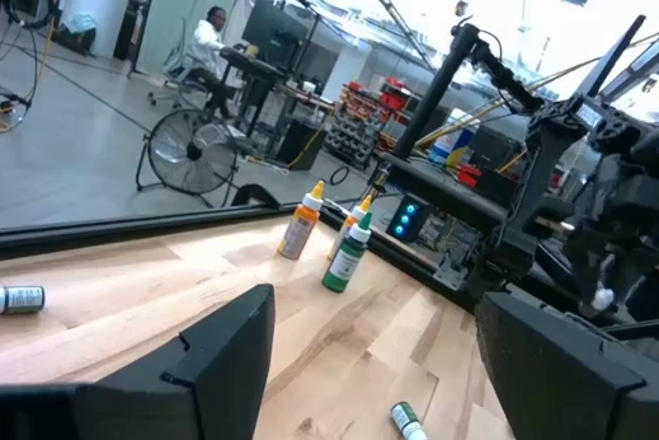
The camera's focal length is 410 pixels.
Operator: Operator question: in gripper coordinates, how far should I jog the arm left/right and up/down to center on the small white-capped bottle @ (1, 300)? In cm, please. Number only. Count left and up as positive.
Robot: (+26.0, -9.2)
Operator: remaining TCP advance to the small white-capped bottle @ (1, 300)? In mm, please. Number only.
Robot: 165
